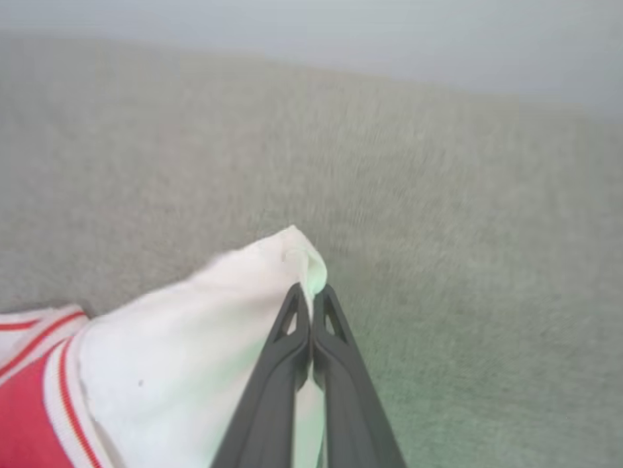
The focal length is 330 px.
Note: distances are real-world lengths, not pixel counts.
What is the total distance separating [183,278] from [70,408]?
6.8cm

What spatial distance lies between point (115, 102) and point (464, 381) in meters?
0.26

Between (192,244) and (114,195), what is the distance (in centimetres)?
6.0

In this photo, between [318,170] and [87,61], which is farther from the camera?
[87,61]

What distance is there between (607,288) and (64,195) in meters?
0.30

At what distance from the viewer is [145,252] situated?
17.0 cm

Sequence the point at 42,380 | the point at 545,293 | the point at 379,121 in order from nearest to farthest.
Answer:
the point at 42,380 < the point at 545,293 < the point at 379,121

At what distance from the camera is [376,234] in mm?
172

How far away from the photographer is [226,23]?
0.37 m

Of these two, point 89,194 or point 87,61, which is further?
point 87,61

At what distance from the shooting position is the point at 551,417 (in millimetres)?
140

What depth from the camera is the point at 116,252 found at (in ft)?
0.56

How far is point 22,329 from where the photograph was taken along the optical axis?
0.15 m

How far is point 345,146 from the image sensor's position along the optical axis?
0.639ft

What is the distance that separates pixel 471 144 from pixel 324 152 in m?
0.09

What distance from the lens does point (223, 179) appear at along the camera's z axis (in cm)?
18.7

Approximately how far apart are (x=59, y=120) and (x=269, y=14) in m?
0.24

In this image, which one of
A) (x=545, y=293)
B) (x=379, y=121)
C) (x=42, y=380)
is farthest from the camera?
(x=379, y=121)

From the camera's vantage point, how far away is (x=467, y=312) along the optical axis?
0.16m

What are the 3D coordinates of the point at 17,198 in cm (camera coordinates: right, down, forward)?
(-17.6, -2.1, 18.7)

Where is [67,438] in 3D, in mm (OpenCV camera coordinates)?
(-91, 76, 116)

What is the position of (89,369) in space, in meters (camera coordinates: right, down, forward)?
(-0.087, 0.053, 0.124)
